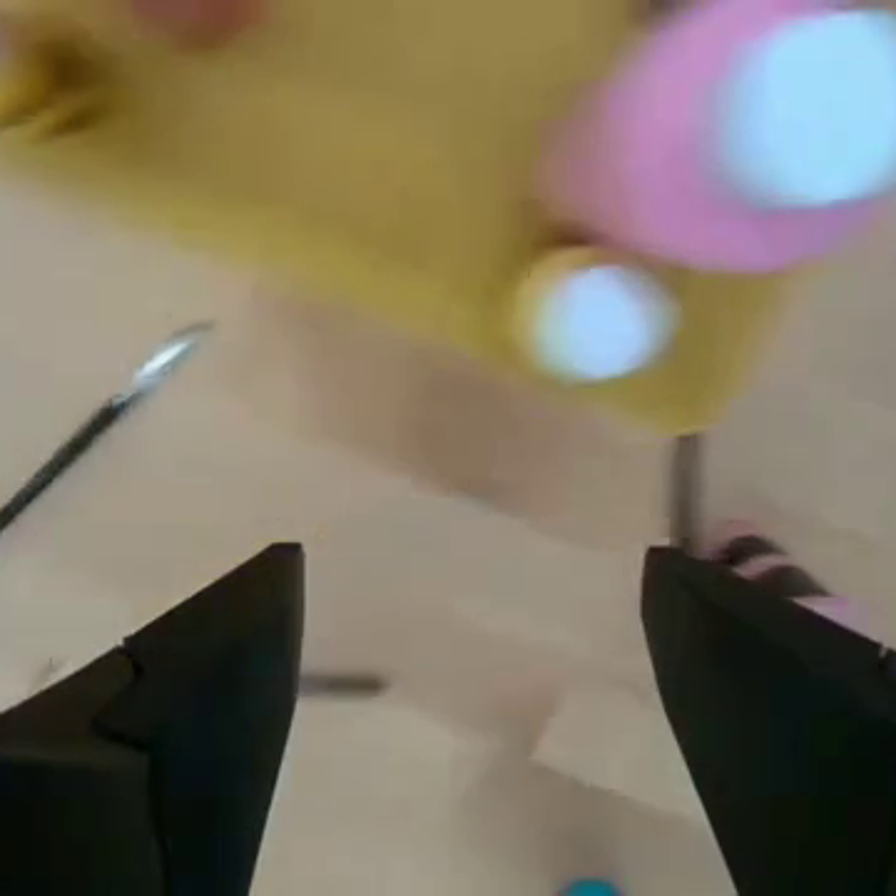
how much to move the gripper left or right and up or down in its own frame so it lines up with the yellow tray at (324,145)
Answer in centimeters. Left by 3.9 centimeters, up by 5.4 centimeters
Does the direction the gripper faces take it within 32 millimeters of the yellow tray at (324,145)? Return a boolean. False
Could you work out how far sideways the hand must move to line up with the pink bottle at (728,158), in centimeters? Right by 4.4 centimeters
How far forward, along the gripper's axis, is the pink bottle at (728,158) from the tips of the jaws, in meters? About 0.051 meters
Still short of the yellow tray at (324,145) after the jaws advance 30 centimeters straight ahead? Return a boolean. False
